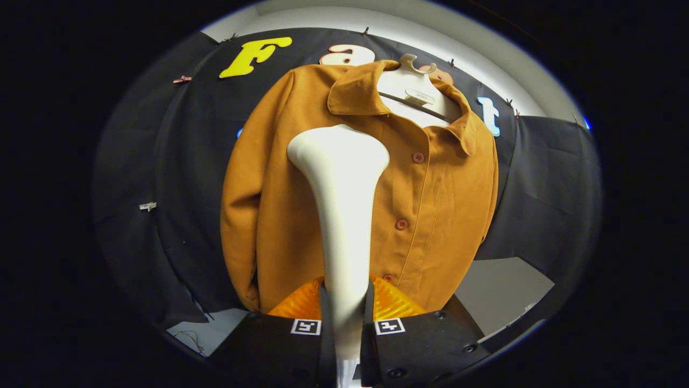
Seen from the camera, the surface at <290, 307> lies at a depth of 0.083 m.
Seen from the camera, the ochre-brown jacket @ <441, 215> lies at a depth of 0.224 m.
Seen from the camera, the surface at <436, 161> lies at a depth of 0.207 m.
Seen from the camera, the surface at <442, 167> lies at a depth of 0.212 m.
